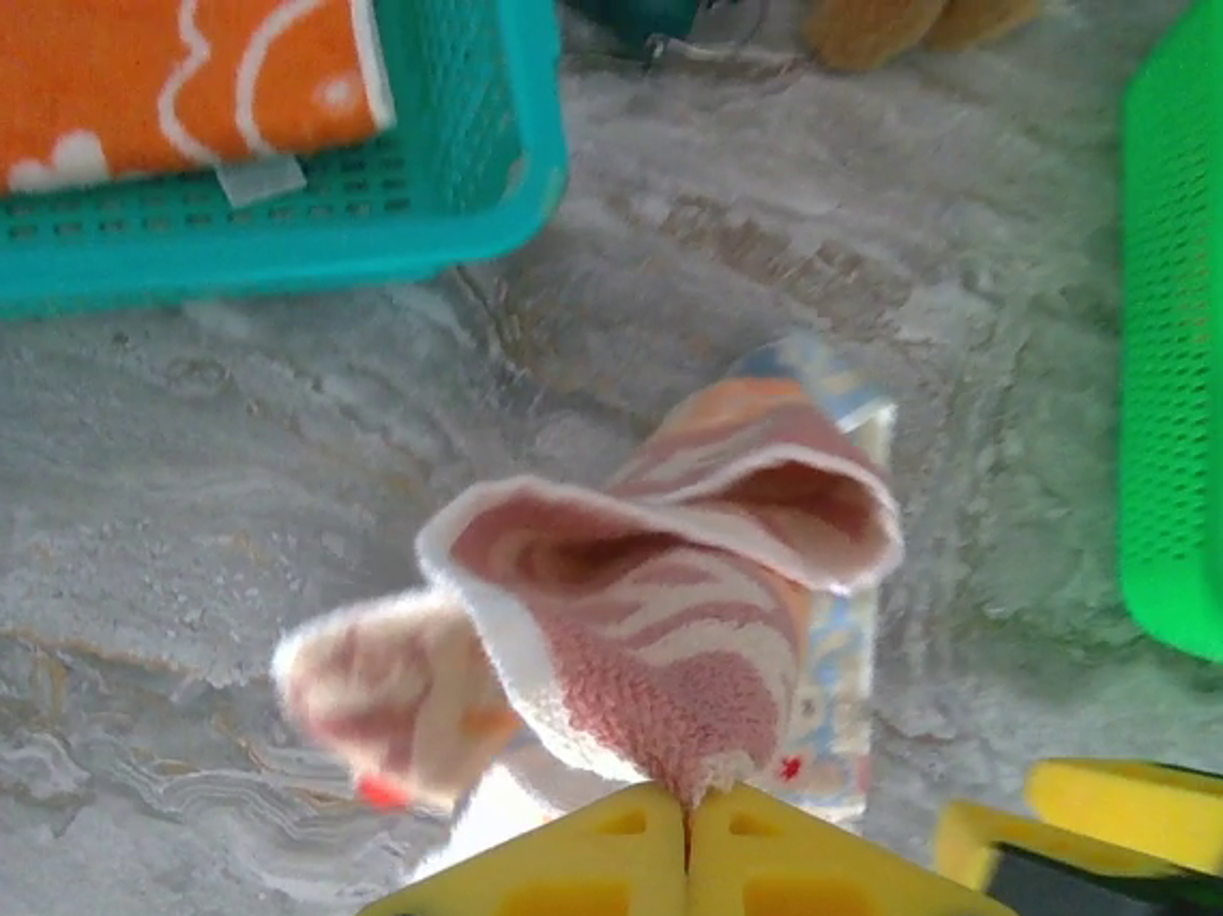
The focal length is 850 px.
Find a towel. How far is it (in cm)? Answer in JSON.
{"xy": [97, 91], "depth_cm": 30.5}
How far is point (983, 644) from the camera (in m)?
0.387
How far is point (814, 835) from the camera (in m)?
0.077
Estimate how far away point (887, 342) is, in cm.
39.4
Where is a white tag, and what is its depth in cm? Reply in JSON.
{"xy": [260, 181], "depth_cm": 32.8}
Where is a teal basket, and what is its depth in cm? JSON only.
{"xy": [464, 181], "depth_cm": 31.8}
